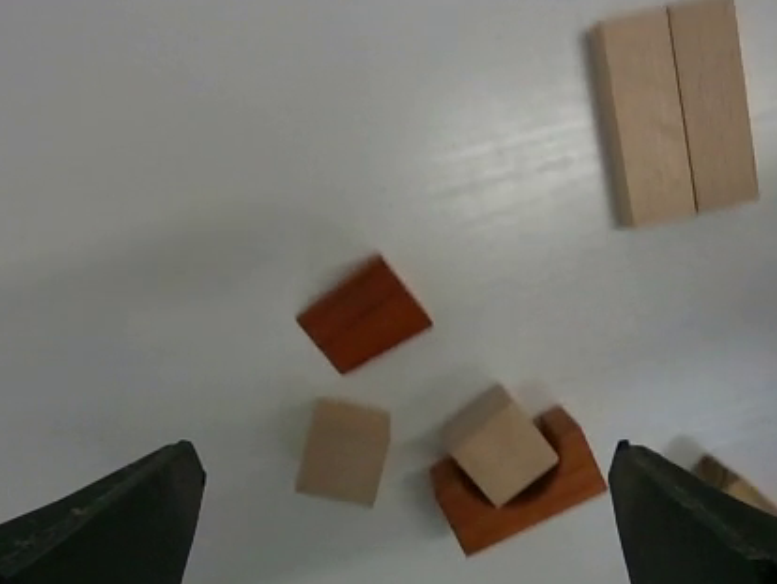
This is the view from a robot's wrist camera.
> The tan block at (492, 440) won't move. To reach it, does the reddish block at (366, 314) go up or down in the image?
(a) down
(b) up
a
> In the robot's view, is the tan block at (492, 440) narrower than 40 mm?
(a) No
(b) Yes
b
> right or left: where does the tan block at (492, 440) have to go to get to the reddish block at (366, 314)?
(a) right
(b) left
b
